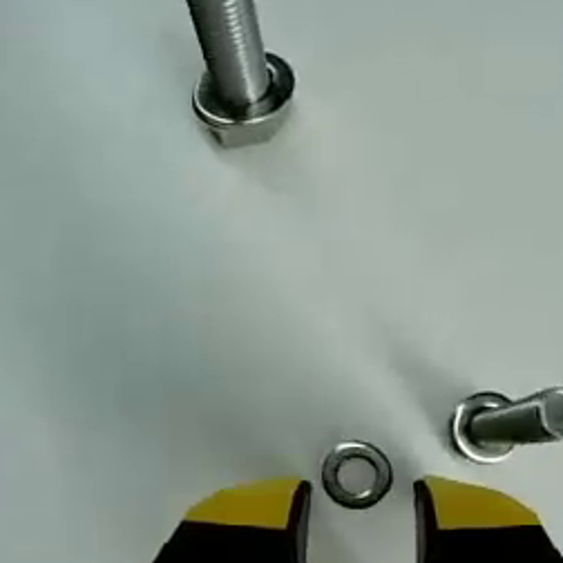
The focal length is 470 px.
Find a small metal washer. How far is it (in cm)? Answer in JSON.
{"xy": [347, 452], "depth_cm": 12.8}
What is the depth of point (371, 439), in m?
0.13
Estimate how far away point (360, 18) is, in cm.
19.2
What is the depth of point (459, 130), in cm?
16.8
